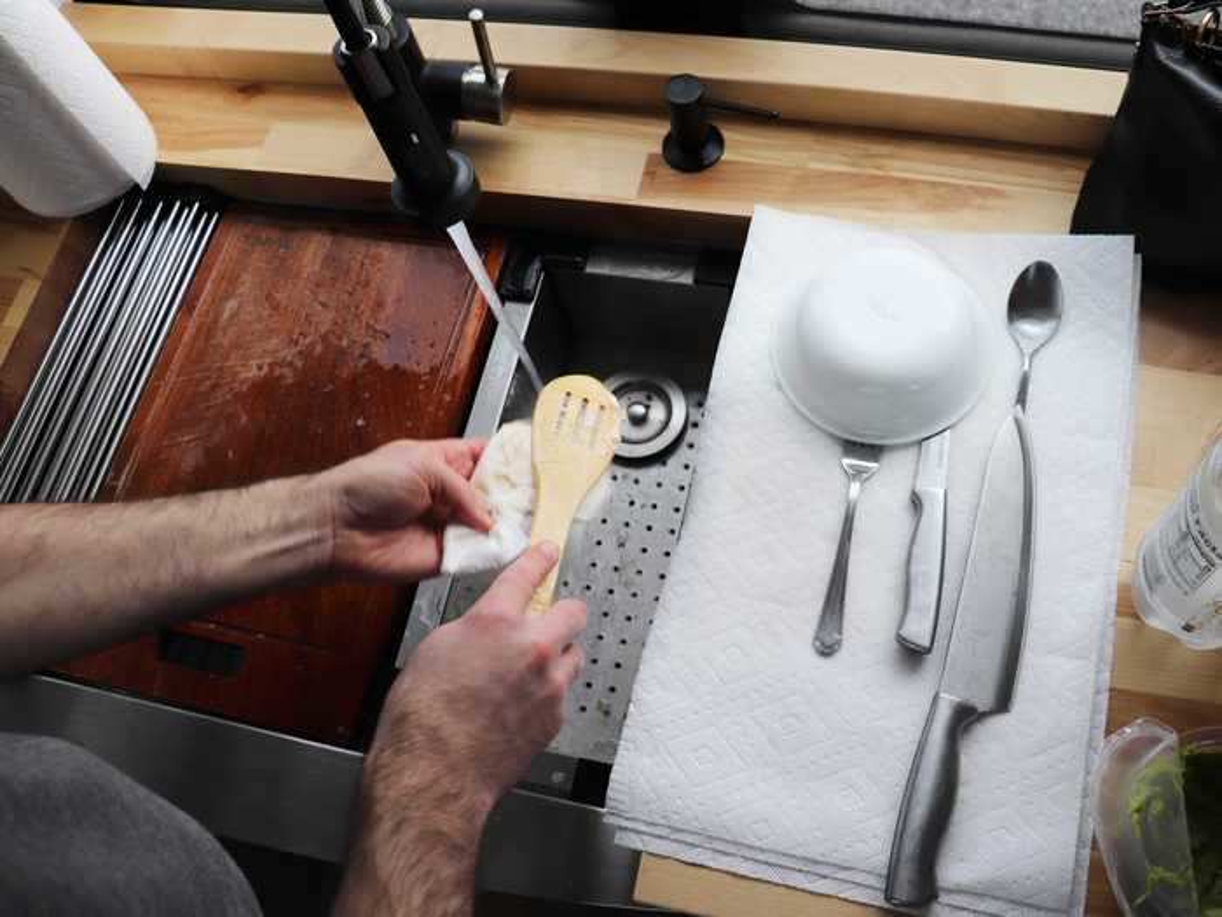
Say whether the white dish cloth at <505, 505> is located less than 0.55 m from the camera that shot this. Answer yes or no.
No.
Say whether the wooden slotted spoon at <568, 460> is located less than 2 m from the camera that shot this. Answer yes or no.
Yes.
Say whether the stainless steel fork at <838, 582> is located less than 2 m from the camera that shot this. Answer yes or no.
Yes.
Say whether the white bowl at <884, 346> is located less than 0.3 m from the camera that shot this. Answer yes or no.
No.
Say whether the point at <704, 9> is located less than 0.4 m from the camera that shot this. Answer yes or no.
No.
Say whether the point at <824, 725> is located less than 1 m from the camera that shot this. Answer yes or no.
Yes.
